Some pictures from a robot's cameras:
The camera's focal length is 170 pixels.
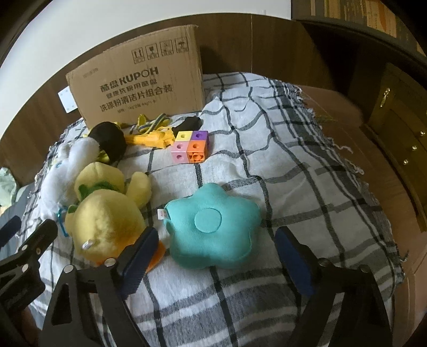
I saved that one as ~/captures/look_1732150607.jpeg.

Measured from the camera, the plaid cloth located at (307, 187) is 0.150 m away.
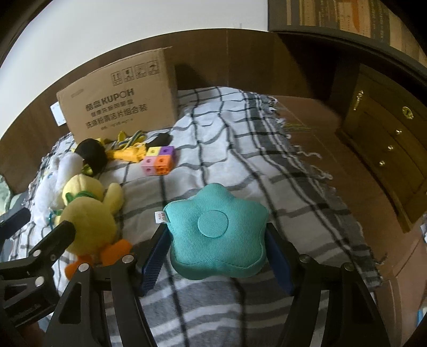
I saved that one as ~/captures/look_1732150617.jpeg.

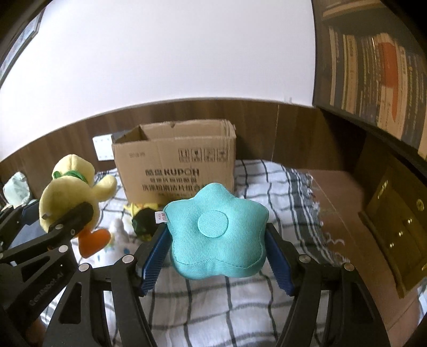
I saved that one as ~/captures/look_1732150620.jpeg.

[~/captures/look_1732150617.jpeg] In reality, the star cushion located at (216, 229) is 0.061 m wide.
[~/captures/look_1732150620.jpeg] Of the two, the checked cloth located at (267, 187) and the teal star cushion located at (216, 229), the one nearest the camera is the teal star cushion.
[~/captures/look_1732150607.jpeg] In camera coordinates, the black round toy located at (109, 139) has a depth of 0.182 m.
